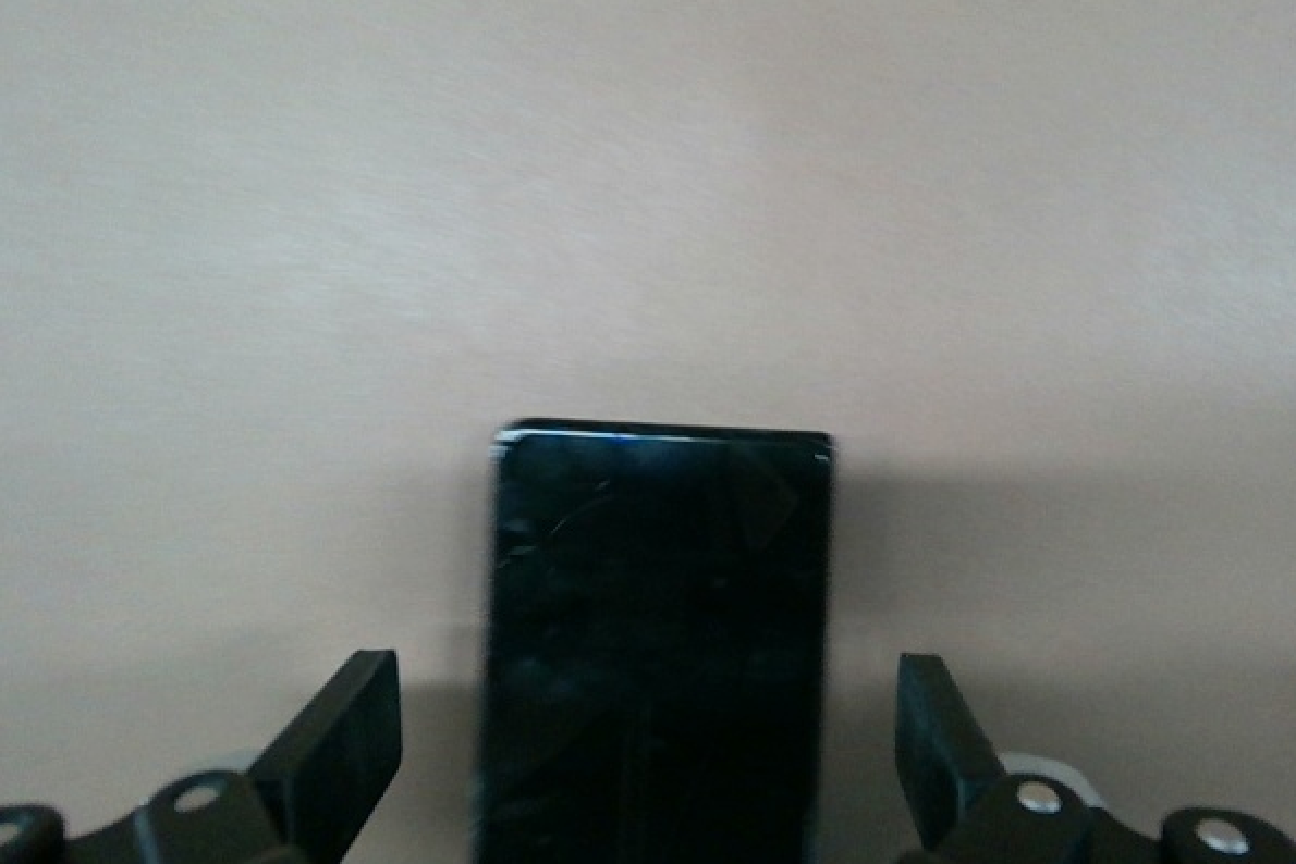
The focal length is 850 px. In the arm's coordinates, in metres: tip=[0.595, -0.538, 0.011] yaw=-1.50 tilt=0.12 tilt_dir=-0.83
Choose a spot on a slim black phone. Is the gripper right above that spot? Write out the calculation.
Slim black phone: pixel (652, 651)
Spot straight below the gripper: (650, 672)
Gap right in the image ≈ 0.000 m
Gap up in the image ≈ 0.005 m
Image right, in the arm's axes = (cos(yaw), sin(yaw)) = (cos(-1.50), sin(-1.50)) = (0.071, -0.997)
Image up, in the arm's axes = (-sin(yaw), cos(yaw)) = (0.997, 0.071)
Move = gap right × image right + gap up × image up = 0.000 × (0.071, -0.997) + 0.005 × (0.997, 0.071) = (0.005, 0.000) m
Target = tip + move = (0.595, -0.538) + (0.005, 0.000) = (0.600, -0.538) m
Distance to move = √(0.005² + 0.000²) = 0.005 m
Lined up (within 0.02 m)? 0.005 < 0.02, so yes
